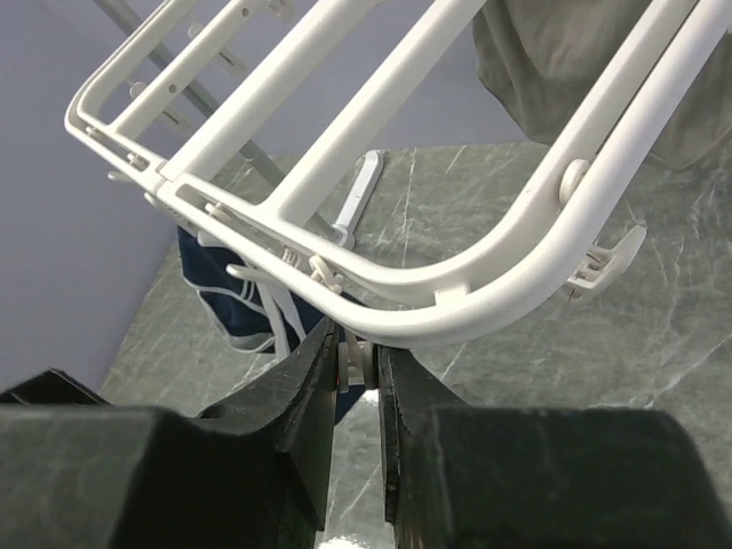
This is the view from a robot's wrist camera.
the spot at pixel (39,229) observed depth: 79 centimeters
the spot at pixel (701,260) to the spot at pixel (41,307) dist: 103 centimeters
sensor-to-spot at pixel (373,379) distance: 13 centimeters
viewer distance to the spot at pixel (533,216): 11 centimeters
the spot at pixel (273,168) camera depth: 60 centimeters
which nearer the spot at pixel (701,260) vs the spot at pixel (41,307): The spot at pixel (701,260)
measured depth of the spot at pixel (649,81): 11 centimeters
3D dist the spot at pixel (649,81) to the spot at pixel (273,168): 54 centimeters
